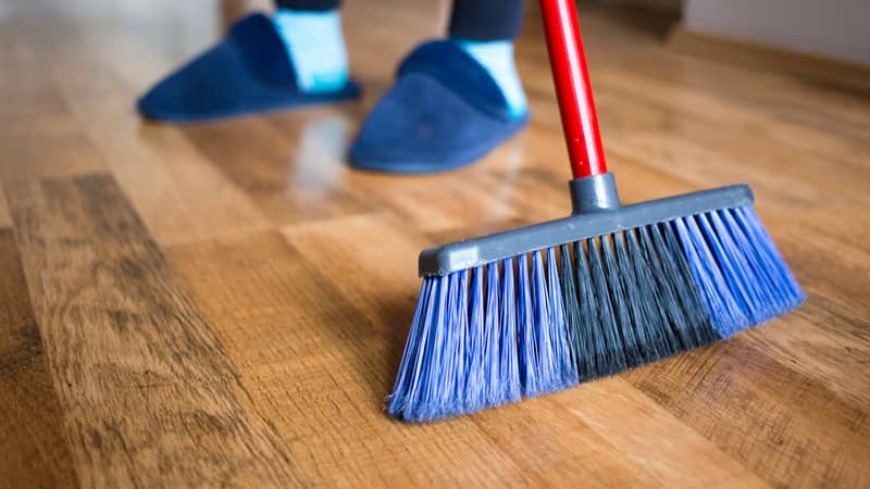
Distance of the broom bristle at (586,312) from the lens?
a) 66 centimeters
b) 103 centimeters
b
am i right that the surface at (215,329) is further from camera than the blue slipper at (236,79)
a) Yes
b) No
b
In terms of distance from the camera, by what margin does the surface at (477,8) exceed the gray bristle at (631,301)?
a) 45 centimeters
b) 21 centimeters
a
